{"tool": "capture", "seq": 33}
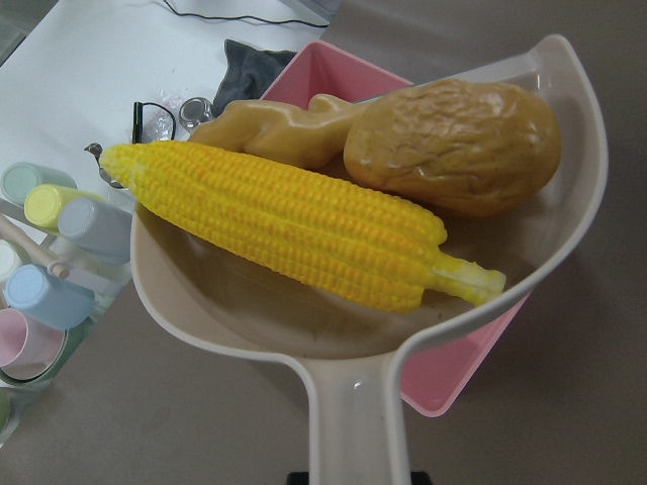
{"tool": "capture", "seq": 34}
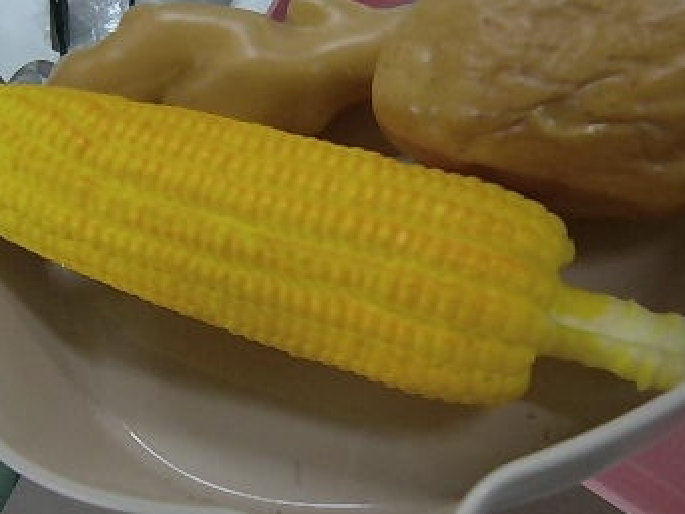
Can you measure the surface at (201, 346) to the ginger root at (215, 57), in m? Best guess: 0.066 meters.
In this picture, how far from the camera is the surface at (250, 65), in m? Roughly 0.201 meters from the viewpoint.
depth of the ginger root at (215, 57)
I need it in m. The depth is 0.203 meters.
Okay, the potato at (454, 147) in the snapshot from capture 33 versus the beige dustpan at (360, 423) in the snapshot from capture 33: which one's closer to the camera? the beige dustpan
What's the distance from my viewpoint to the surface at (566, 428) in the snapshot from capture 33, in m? Approximately 0.412 meters.
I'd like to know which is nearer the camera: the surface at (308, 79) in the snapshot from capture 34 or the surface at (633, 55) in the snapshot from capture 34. Pretty sure it's the surface at (633, 55) in the snapshot from capture 34.
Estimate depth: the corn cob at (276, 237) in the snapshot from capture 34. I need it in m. 0.170 meters, roughly.
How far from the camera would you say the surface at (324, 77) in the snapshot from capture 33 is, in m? 0.535 meters.
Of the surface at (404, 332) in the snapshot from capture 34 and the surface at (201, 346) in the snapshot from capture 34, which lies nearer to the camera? That's the surface at (404, 332) in the snapshot from capture 34.
